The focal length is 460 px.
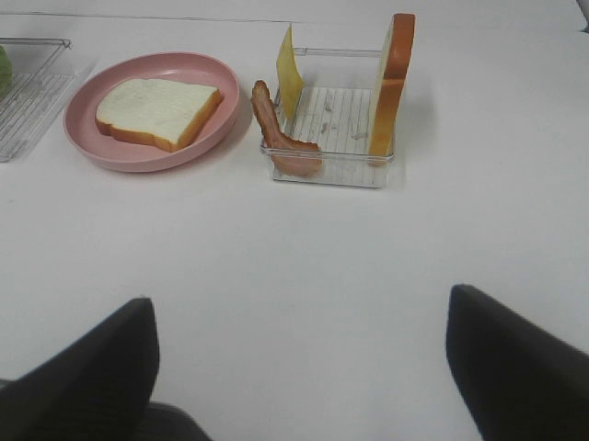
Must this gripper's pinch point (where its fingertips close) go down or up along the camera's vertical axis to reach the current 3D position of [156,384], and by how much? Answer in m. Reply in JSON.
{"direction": "down", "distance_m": 0.108}

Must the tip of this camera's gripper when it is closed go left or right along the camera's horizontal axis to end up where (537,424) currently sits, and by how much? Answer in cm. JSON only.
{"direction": "right", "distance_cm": 4.2}

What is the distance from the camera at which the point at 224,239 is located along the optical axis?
444 mm

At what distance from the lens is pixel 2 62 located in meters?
0.60

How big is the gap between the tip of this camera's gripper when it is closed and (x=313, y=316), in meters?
0.27

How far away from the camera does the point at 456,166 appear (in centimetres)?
49.0

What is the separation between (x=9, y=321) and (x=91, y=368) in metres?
0.38

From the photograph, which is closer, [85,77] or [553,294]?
[553,294]

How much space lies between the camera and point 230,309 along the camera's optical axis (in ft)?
1.29

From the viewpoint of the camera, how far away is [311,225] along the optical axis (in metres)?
0.45

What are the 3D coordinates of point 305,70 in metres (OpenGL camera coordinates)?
(0.013, 0.170, -0.589)

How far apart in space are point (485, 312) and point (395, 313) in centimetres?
29.5

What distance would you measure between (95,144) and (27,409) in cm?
50.7

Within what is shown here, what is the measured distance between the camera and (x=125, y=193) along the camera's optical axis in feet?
1.61

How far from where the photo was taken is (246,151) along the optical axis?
525mm

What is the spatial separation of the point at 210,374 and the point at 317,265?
0.13 meters

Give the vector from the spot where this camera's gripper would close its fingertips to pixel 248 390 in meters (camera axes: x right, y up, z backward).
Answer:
(-0.035, -0.110, -0.229)

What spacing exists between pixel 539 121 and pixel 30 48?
2.317 feet

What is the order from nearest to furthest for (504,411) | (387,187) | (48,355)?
(504,411), (48,355), (387,187)

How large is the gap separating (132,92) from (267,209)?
0.24 meters

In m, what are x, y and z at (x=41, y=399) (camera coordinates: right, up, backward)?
(-0.040, -0.031, -0.074)

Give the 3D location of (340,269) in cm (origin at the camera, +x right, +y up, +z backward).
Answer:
(4.2, -6.0, -41.4)

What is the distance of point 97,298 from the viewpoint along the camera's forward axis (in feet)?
1.34

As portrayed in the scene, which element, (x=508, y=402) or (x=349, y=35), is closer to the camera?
(x=508, y=402)

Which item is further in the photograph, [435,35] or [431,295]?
[435,35]

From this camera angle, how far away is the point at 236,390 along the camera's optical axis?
0.35 m

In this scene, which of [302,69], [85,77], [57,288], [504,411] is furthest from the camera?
[85,77]
